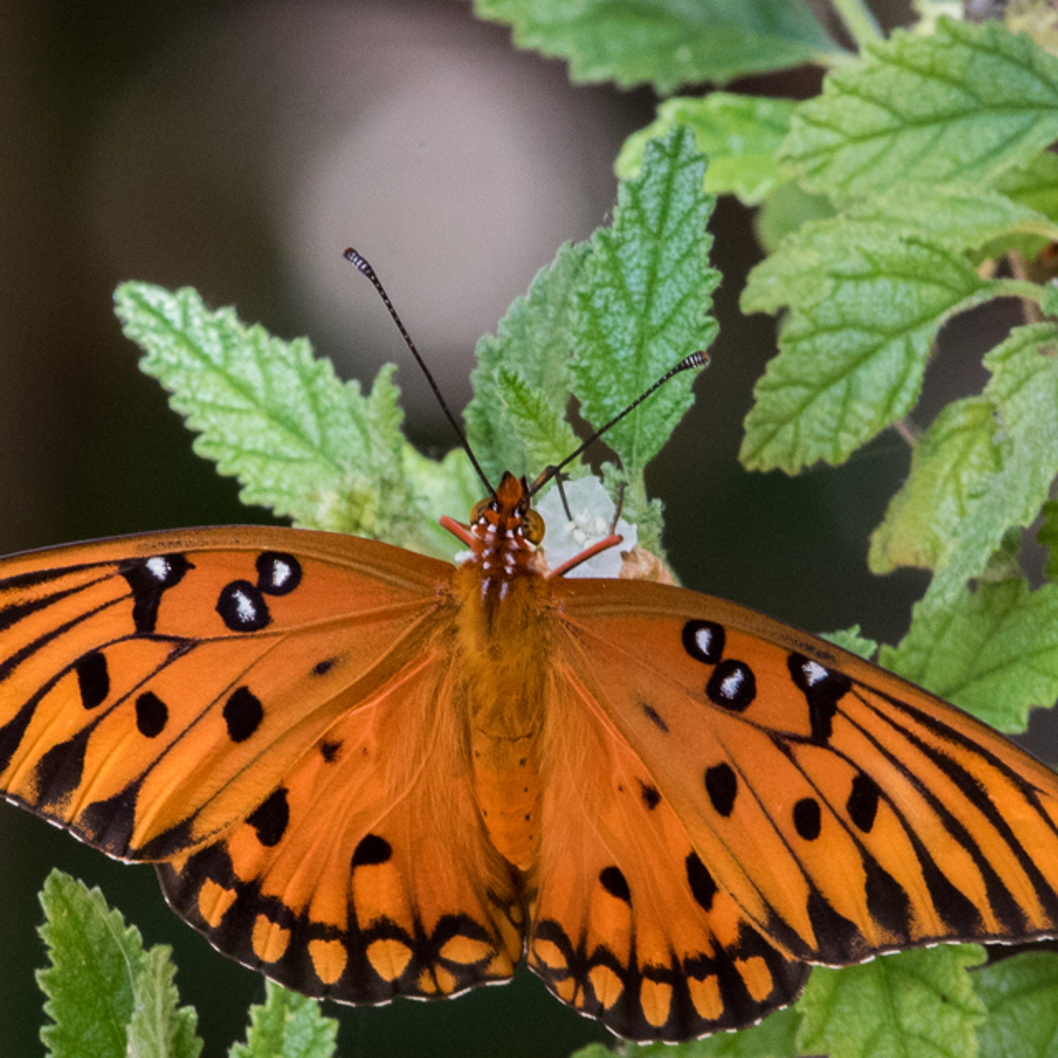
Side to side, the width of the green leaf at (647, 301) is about 7 millimetres.
